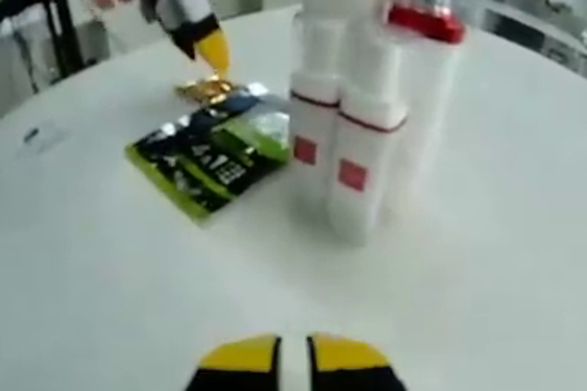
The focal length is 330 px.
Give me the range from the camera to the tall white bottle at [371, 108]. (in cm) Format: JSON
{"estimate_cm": 13.2}
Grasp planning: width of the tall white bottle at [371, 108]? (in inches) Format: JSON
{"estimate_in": 1.1}
